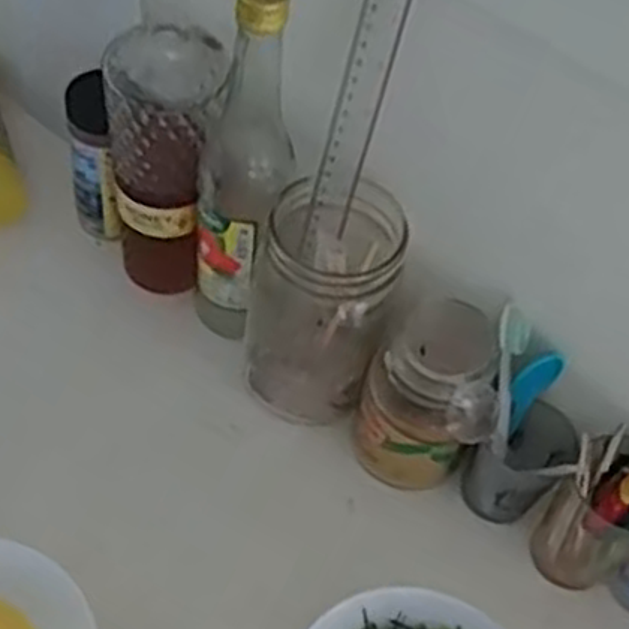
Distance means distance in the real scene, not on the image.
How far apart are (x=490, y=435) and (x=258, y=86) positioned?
25.7 centimetres

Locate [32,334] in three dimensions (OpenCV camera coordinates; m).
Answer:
(-0.206, 0.014, 0.715)

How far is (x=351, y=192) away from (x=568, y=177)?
136 millimetres

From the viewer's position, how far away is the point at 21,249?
2.463ft

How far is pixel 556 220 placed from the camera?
652 millimetres

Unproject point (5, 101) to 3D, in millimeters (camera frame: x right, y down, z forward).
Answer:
(-269, -185, 864)

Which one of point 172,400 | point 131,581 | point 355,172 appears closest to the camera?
point 355,172

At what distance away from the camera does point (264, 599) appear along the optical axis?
2.262ft

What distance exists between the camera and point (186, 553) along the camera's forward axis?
69.9 centimetres

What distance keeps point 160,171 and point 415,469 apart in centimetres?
25.7

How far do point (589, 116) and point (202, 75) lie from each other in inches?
9.46

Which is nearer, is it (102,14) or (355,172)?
(355,172)

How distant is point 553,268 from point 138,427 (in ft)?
1.018

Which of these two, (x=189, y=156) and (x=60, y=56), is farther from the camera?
(x=60, y=56)

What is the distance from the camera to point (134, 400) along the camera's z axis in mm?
735

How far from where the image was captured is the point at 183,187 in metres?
0.662

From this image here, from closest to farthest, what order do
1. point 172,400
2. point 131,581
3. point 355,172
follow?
point 355,172 < point 131,581 < point 172,400

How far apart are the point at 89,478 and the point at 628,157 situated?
413 mm

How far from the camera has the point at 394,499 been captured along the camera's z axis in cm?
71.9

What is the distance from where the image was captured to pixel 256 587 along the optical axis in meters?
0.694

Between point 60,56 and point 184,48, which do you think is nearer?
point 184,48

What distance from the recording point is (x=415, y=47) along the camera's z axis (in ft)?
1.805

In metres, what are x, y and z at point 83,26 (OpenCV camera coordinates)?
(-0.170, -0.210, 0.740)
